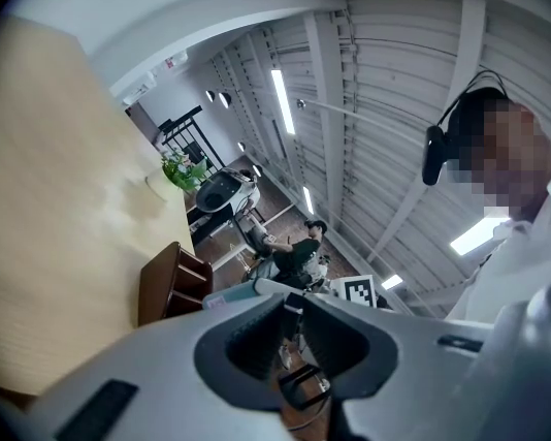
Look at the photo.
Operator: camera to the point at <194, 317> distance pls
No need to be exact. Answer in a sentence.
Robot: That's 7 centimetres.
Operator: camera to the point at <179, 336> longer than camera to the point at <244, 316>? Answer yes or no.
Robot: No.
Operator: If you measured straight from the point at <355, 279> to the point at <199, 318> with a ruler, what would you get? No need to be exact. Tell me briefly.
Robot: Looks like 25 centimetres.
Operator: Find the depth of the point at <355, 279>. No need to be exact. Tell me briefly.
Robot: 24 centimetres, roughly.
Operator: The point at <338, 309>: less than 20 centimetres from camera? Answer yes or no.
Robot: Yes.
